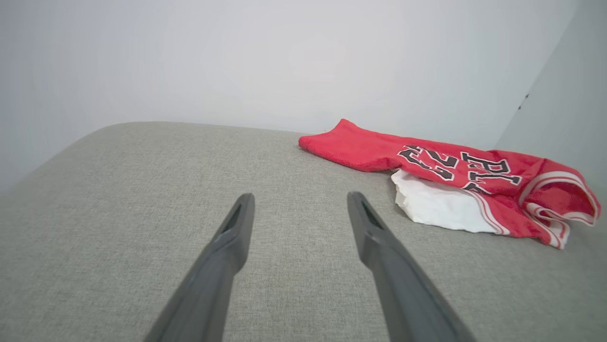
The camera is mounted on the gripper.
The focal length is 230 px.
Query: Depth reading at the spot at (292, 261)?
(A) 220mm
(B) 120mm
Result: (A) 220mm
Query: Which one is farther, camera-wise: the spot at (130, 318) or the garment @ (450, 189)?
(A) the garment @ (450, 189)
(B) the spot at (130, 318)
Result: (A) the garment @ (450, 189)
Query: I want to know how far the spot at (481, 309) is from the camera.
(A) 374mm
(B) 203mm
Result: (B) 203mm
